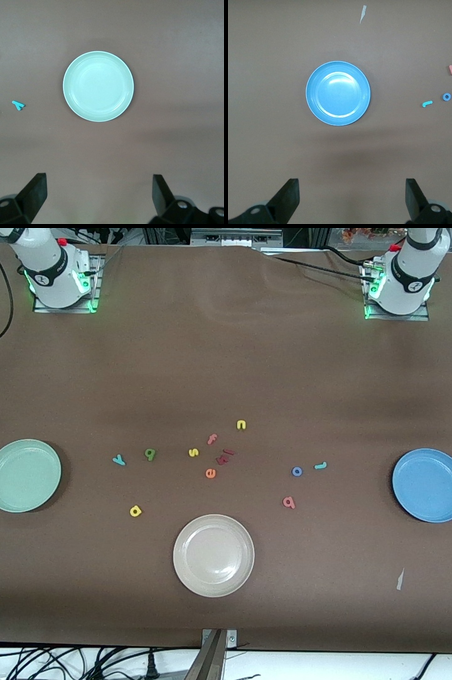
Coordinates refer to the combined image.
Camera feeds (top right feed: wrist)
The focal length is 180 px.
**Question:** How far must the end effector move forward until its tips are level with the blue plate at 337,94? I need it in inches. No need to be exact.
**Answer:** Around 16 in forward.

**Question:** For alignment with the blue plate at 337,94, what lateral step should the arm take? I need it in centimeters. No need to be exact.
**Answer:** Looks like 7 cm left.

